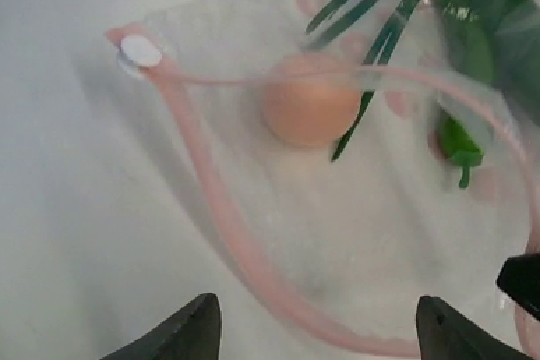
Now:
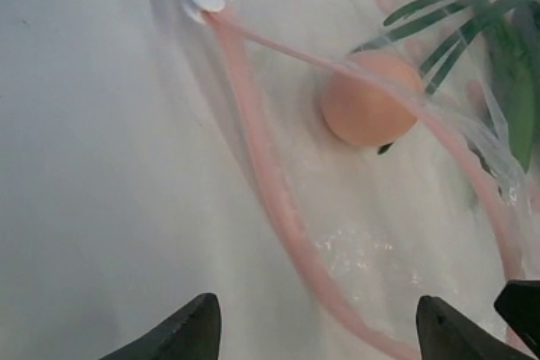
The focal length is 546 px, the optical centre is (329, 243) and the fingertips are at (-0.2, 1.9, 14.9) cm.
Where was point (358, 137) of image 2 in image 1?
[313, 138]
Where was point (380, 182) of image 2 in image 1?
[344, 176]
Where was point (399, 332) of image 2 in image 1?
[395, 331]
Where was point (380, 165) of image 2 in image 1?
[341, 158]
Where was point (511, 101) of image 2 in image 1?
[468, 64]
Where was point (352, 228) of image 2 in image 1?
[322, 231]
